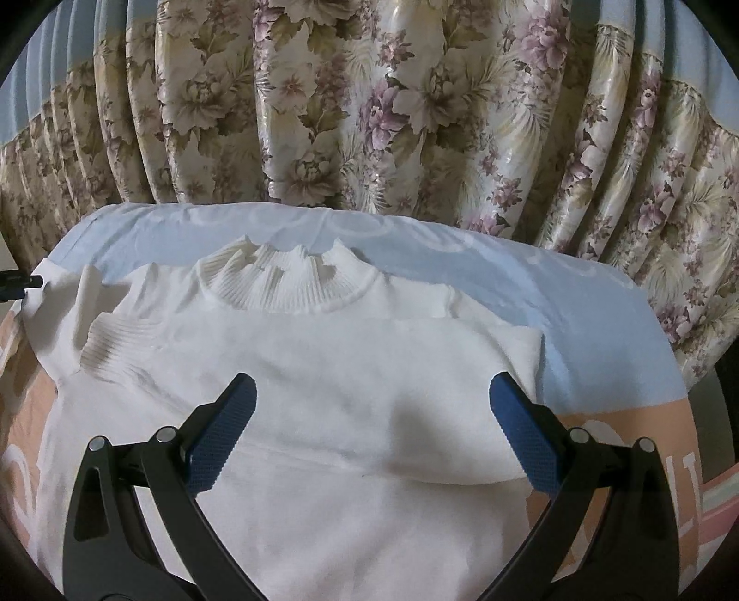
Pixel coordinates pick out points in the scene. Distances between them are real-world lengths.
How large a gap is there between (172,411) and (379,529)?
0.521 feet

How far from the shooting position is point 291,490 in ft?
0.444

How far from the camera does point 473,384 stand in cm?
19.1

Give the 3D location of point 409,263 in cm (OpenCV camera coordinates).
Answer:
(4.1, -3.3, 29.1)

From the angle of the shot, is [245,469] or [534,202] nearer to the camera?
[245,469]

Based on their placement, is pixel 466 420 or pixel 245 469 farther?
pixel 466 420

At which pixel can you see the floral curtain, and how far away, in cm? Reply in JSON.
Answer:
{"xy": [369, 101], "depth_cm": 36.9}

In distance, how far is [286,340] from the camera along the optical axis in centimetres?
21.1

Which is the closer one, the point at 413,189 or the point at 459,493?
the point at 459,493

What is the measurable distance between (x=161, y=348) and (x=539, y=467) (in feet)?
0.852

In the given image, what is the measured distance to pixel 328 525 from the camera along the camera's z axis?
0.400 ft

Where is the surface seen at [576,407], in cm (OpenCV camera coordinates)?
(17.5, 9.5, 18.1)

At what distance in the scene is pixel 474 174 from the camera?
460 millimetres

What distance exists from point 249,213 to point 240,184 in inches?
12.98

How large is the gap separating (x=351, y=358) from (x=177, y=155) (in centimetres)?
55.0

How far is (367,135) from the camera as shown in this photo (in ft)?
1.329

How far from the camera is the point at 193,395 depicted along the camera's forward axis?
0.168 m

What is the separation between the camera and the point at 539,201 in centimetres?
47.6
